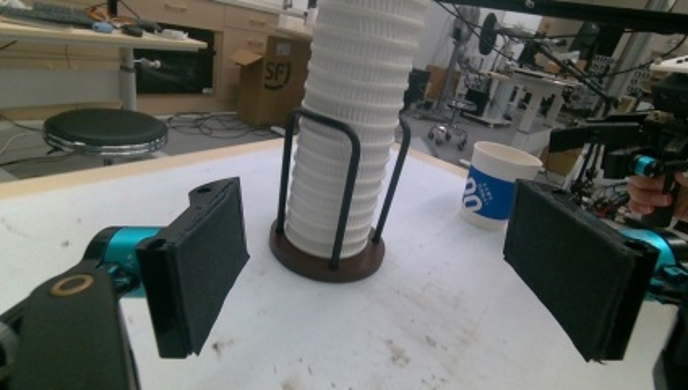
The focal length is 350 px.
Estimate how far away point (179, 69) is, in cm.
242.7
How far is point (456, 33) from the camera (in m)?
3.827
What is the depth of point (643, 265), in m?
0.063
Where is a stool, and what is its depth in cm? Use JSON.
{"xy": [107, 134], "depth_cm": 99.0}
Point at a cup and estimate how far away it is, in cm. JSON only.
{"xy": [502, 164], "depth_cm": 39.1}
